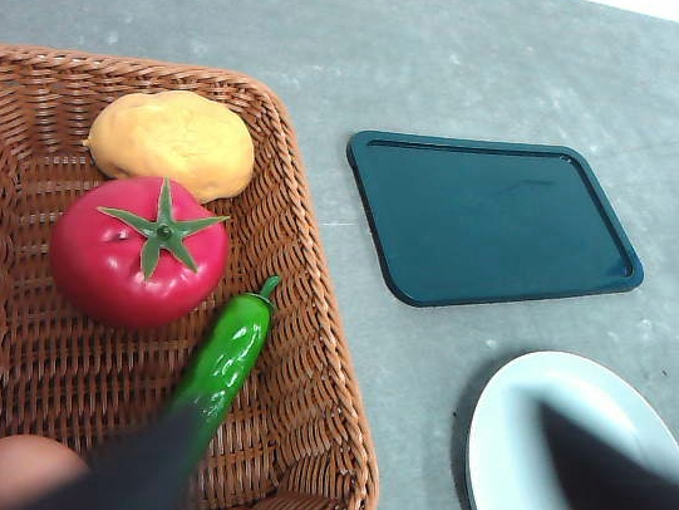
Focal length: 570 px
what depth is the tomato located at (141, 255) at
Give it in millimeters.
It's roughly 275 mm from the lens.

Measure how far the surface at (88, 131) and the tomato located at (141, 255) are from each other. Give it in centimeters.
Roughly 13.8 cm in a straight line.

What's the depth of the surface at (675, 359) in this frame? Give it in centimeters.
I'd estimate 48.1 cm.

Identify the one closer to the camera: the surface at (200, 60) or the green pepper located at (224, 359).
The nearer one is the green pepper located at (224, 359).

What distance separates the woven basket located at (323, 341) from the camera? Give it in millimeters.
It's roughly 305 mm from the lens.

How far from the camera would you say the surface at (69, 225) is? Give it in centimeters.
About 28.0 cm.

